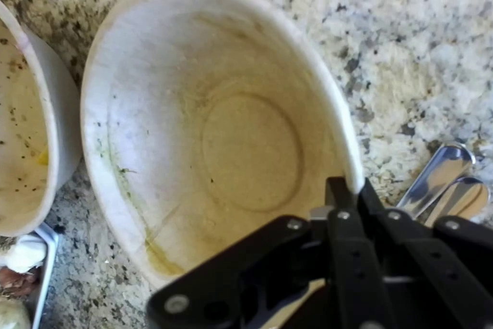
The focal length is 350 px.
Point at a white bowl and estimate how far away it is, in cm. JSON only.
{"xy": [27, 91], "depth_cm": 34.1}
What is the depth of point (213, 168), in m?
0.25
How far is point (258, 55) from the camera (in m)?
0.20
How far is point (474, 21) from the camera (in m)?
0.18
